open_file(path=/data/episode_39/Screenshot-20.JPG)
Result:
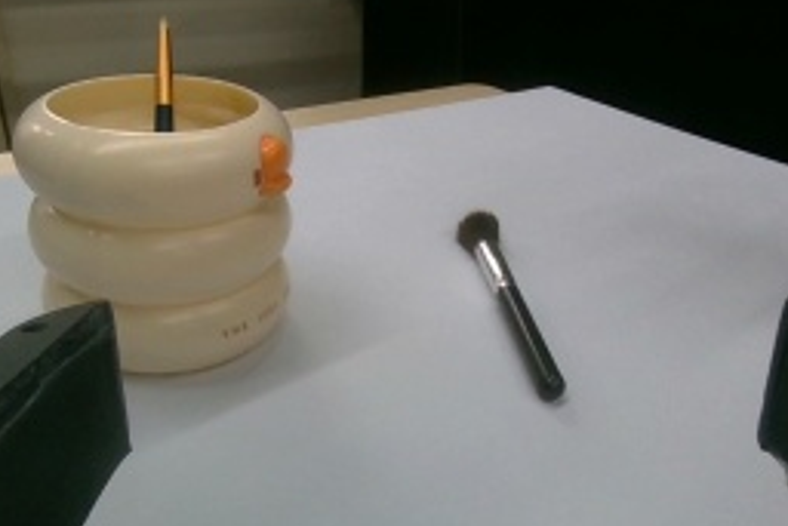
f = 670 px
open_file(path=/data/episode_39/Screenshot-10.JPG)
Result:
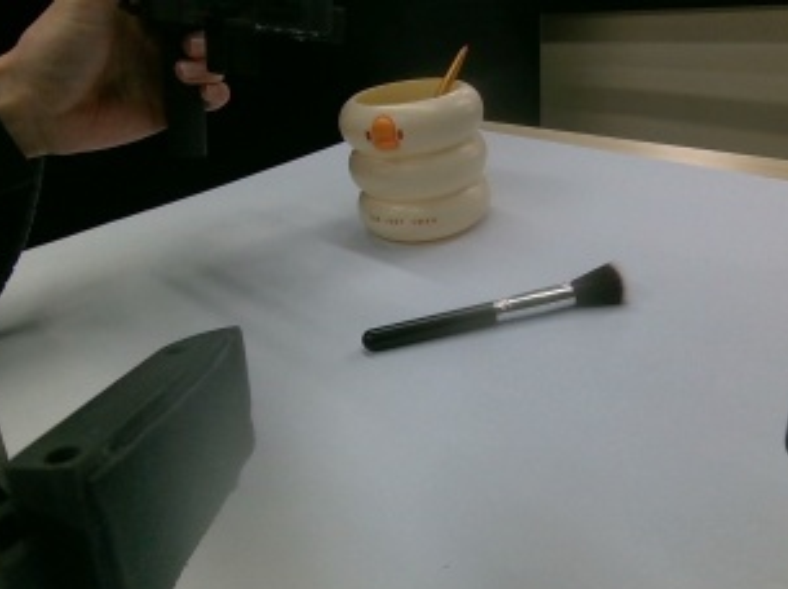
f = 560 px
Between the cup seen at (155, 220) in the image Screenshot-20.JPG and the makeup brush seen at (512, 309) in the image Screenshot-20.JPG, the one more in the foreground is the cup.
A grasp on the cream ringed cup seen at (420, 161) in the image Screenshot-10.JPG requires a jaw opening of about 10 cm.
